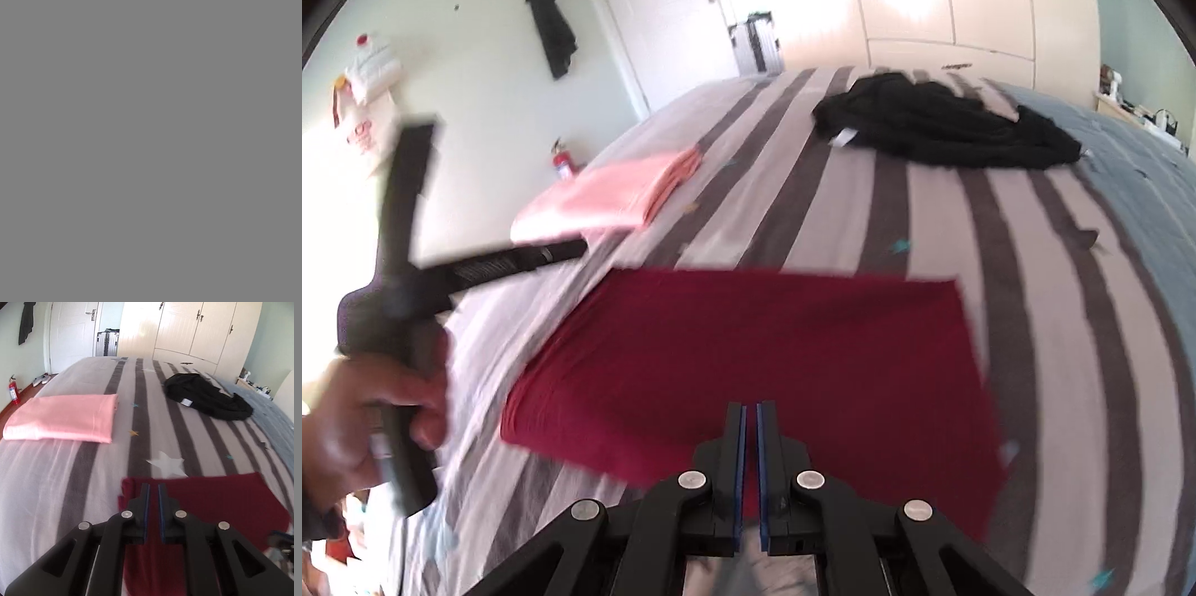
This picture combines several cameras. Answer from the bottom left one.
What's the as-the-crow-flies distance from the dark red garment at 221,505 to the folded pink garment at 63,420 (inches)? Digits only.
13.5
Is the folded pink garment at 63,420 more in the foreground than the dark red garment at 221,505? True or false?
false
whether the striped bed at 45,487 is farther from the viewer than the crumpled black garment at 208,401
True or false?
false
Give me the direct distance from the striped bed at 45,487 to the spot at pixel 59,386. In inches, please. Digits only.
16.2
